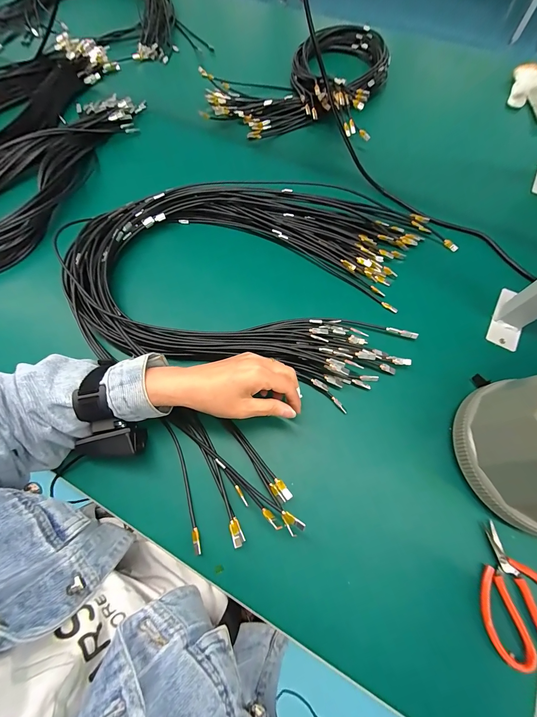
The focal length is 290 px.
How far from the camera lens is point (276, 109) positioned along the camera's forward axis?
598 mm

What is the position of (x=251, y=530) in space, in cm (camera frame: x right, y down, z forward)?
(-1.9, 18.9, 31.4)

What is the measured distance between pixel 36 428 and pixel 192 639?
0.756 ft

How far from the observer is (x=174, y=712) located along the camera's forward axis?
16.2 cm

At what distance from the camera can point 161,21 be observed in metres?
0.771

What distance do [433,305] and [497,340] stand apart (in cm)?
9.5

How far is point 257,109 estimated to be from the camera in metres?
0.601

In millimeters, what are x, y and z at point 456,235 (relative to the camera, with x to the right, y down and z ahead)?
(311, -203, 470)

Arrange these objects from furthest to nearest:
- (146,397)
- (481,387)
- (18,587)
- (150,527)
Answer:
1. (481,387)
2. (150,527)
3. (146,397)
4. (18,587)

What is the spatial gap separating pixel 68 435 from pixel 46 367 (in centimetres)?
7.4

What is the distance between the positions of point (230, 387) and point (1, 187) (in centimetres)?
61.2

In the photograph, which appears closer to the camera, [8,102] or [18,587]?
[18,587]

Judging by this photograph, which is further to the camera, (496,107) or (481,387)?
(496,107)

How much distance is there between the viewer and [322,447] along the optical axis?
348 millimetres

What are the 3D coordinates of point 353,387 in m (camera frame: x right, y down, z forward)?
(0.108, 0.037, 0.363)

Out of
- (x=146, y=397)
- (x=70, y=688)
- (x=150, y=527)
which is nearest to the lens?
(x=70, y=688)

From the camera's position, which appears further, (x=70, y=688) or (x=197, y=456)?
(x=197, y=456)

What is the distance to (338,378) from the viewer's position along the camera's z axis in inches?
14.16

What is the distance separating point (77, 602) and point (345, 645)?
0.246 m

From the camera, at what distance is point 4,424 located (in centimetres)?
27.2

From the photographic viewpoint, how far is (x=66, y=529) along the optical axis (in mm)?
242

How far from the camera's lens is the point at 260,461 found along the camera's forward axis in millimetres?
323

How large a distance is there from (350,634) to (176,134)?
0.877 meters
